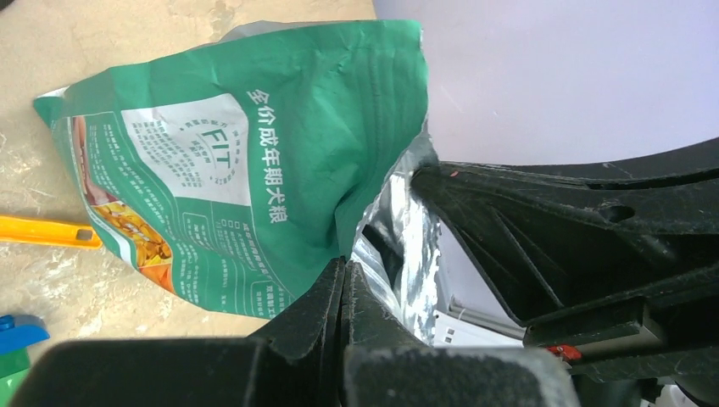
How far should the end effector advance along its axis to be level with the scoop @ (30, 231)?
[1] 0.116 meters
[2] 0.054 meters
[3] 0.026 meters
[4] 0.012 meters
1
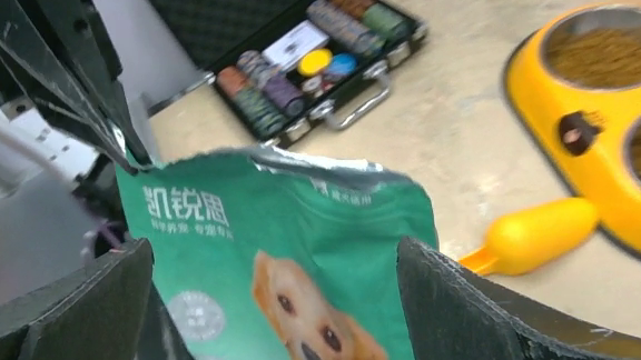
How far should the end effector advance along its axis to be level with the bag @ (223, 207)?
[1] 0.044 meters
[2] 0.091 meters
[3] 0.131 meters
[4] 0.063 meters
2
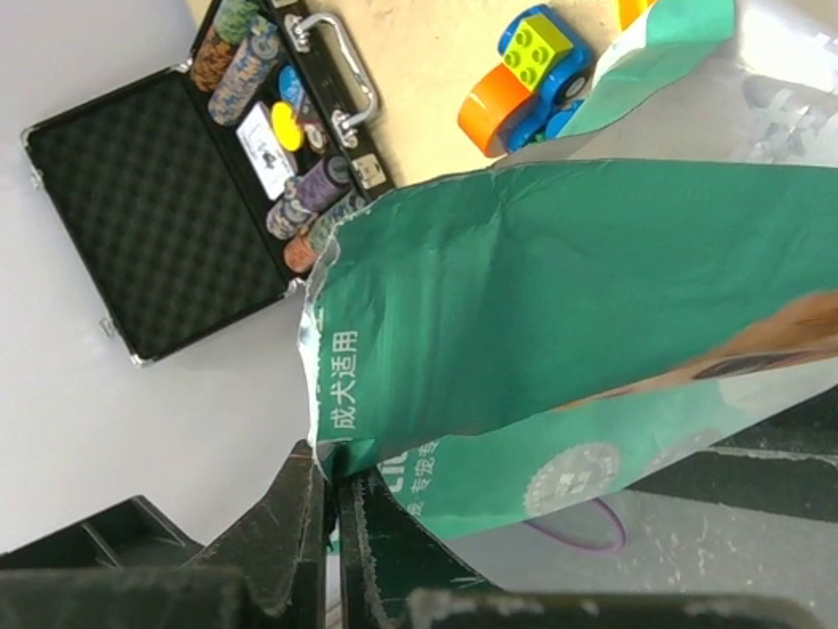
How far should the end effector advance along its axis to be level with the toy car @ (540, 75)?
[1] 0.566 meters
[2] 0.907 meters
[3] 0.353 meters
3
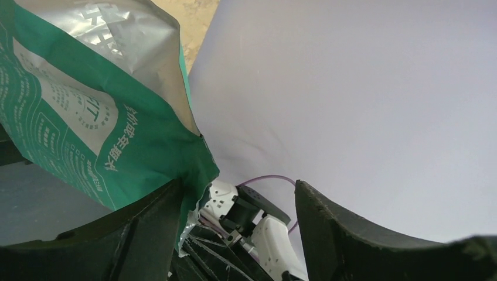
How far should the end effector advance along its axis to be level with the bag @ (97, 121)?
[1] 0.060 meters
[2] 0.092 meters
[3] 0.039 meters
3
